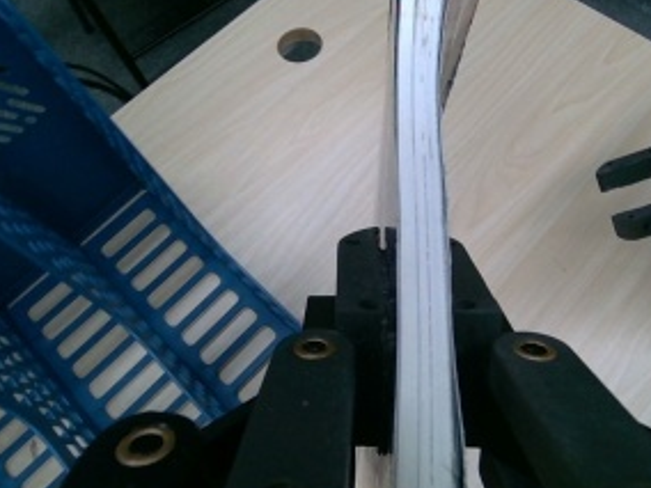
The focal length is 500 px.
How distant is the spot at pixel (278, 241) from the spot at pixel (260, 278)? Answer in centimeters. Number only.
Answer: 3.8
What's the camera depth reading for the spot at pixel (278, 241)? Answer in centimeters. Number only.
Answer: 46.1
Please compute the straight-line distance between the spot at pixel (14, 81) and the spot at pixel (340, 356). Answer in centimeters. Number only.
Answer: 36.0
Is it the spot at pixel (340, 356) or the spot at pixel (324, 79) that's closer to the camera?
Answer: spot at pixel (340, 356)
How far into the scene is the spot at pixel (14, 81), counting from the camera? Answer in centimeters. Number only.
Answer: 33.9
What's the z-distance of the spot at pixel (560, 92) from the camera? Answer in centimeters. Number only.
Answer: 49.5
